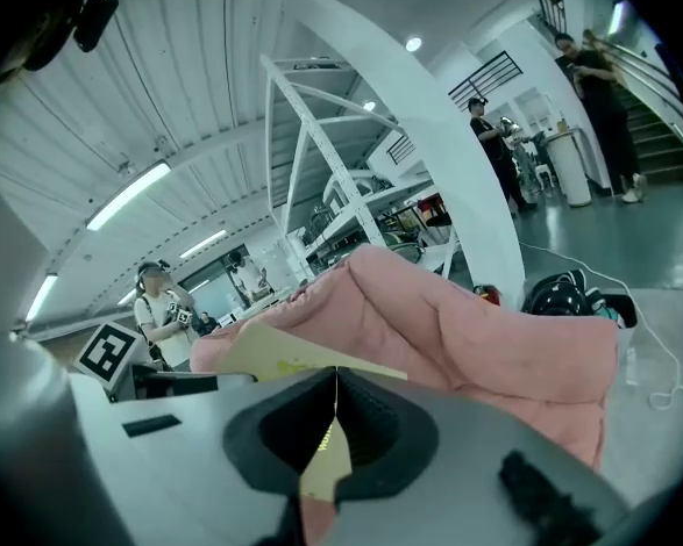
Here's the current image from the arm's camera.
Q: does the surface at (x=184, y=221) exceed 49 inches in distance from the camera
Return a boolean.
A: True
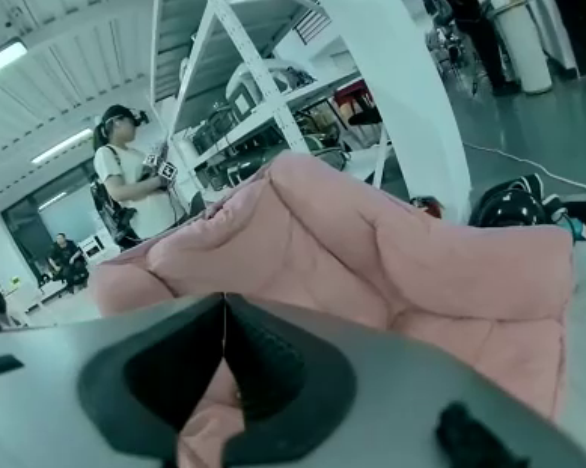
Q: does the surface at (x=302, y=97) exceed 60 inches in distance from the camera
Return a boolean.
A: False
